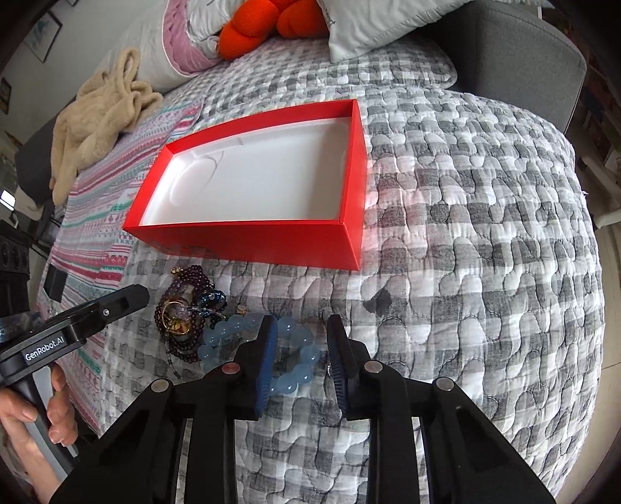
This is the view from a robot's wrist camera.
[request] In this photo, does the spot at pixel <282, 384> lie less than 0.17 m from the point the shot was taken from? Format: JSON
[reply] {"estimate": true}
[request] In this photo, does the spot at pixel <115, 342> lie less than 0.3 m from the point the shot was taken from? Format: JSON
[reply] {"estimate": true}
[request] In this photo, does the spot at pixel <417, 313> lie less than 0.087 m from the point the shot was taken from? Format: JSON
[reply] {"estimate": false}
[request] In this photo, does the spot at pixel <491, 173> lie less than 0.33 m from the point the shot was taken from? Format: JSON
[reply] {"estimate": true}
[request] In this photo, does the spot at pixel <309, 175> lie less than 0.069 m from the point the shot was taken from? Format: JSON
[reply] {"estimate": false}
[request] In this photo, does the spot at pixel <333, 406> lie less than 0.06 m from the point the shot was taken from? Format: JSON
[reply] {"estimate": false}
